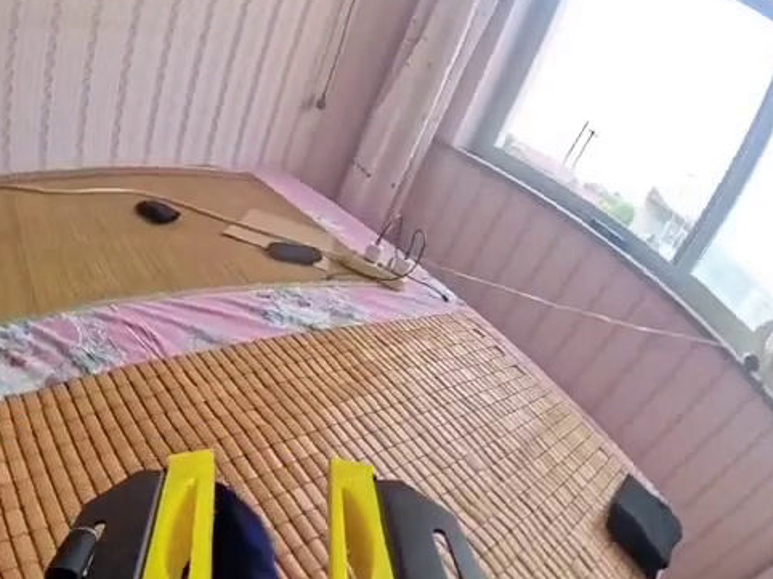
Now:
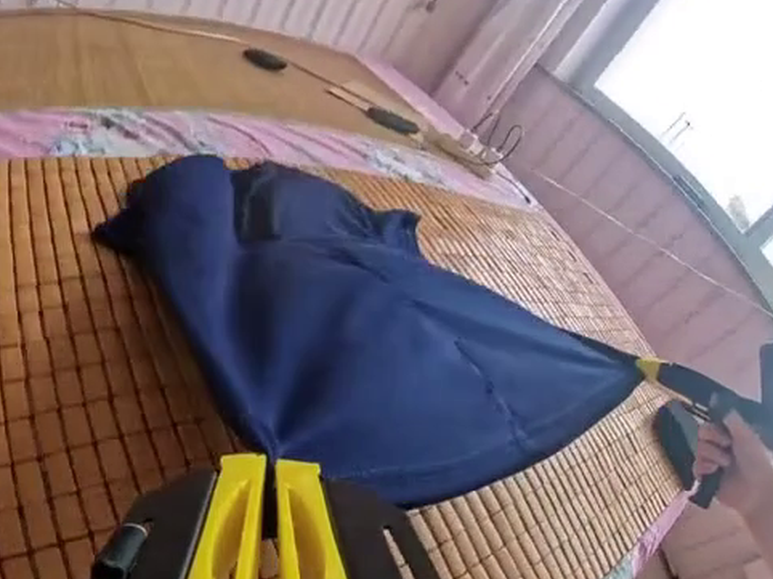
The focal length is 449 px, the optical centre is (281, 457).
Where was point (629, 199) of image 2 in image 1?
[546, 263]
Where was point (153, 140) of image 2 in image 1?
[40, 364]
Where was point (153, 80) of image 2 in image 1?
[41, 274]
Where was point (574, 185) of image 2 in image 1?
[487, 268]
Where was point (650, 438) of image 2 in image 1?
[605, 543]
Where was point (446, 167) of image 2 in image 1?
[356, 292]
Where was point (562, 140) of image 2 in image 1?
[469, 220]
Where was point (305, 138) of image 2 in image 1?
[200, 312]
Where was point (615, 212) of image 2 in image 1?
[537, 277]
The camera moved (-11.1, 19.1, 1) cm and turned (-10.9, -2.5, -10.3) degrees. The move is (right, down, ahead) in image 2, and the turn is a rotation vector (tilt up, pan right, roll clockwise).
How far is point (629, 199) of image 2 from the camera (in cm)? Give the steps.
Same point in image 1: (546, 263)
Lens distortion: too large to triangulate
Depth by eye ~ 130.8 cm
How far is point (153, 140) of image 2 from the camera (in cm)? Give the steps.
Same point in image 1: (40, 364)
Lens distortion: too large to triangulate
Depth by eye ~ 63.5 cm
